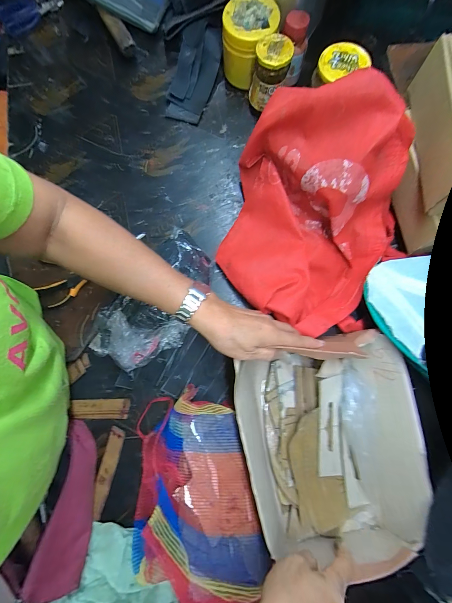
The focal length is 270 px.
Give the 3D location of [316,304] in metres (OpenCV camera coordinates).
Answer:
(0.144, 0.005, 0.428)

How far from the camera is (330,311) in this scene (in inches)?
16.12

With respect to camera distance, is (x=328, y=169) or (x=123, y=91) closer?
(x=328, y=169)

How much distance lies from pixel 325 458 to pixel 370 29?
0.73m

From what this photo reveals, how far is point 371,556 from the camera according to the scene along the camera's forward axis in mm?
330

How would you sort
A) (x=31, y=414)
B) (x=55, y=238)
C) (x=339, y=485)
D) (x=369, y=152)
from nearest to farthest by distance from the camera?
1. (x=31, y=414)
2. (x=55, y=238)
3. (x=369, y=152)
4. (x=339, y=485)

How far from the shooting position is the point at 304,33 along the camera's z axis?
0.43 meters

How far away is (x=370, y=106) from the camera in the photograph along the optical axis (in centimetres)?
31.1

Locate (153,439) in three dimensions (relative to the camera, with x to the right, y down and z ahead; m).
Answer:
(-0.101, 0.192, 0.375)

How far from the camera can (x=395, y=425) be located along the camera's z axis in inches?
14.39

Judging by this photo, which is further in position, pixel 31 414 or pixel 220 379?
pixel 220 379

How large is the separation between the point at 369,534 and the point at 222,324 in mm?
367

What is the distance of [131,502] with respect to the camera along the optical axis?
1.312 ft

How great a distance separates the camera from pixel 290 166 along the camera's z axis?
0.38m

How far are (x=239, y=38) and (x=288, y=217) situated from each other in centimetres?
30.1

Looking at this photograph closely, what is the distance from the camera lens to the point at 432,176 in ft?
1.31

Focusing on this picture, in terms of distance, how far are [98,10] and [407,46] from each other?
596mm

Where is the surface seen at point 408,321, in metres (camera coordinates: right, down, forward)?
(0.254, 0.028, 0.374)

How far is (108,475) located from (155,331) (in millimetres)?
224

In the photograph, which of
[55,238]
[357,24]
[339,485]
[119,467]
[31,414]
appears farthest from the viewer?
[357,24]

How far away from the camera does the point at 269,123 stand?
370 mm

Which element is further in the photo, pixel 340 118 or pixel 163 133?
pixel 163 133

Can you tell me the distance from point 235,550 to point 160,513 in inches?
4.47
